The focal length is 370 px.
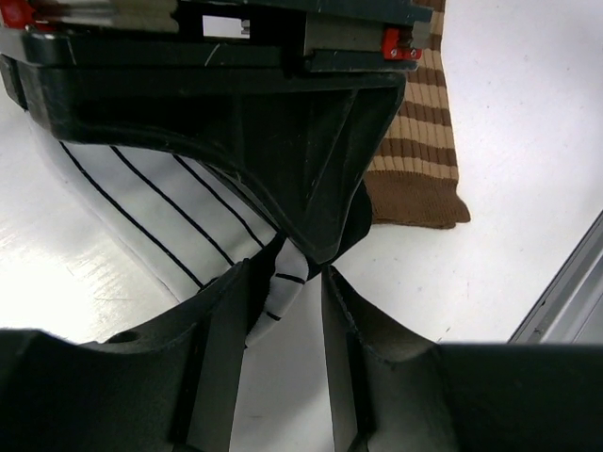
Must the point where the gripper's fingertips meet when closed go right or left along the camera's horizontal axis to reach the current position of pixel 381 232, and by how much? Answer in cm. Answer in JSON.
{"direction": "right", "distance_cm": 4.9}

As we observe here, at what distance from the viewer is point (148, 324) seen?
0.276 feet

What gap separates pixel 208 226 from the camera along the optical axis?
0.169 meters

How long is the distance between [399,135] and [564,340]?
0.538 ft

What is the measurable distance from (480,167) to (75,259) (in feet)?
0.741

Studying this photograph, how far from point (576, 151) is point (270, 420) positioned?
0.274 metres

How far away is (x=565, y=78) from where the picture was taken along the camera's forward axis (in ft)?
0.901

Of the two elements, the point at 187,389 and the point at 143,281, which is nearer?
the point at 187,389

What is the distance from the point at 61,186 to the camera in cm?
15.3

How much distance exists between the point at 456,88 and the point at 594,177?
0.419 feet

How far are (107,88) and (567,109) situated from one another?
0.316 metres

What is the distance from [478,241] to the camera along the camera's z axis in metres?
0.219

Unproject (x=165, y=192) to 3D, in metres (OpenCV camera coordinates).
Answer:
(-0.061, -0.016, 0.166)

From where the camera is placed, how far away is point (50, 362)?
0.037m

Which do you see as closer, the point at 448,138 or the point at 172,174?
the point at 172,174

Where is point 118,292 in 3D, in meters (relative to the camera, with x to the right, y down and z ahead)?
(-0.076, 0.027, 0.152)

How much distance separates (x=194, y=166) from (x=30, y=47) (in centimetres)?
11.8

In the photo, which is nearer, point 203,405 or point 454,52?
point 203,405

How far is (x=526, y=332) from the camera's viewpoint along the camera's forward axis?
0.218 meters

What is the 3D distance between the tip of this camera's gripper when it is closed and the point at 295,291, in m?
0.013

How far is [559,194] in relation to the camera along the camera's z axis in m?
0.249

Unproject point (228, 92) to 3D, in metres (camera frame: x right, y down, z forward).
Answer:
(-0.015, -0.028, 0.077)

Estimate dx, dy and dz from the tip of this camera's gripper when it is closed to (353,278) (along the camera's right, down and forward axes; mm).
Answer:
(33, 8, 39)

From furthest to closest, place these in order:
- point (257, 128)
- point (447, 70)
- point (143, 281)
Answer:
point (447, 70) > point (143, 281) > point (257, 128)

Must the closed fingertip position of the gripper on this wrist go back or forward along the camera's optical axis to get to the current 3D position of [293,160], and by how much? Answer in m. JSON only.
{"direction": "back", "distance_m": 0.037}

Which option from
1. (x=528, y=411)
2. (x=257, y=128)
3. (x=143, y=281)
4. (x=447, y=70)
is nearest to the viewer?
(x=528, y=411)

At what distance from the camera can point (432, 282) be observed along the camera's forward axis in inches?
8.00
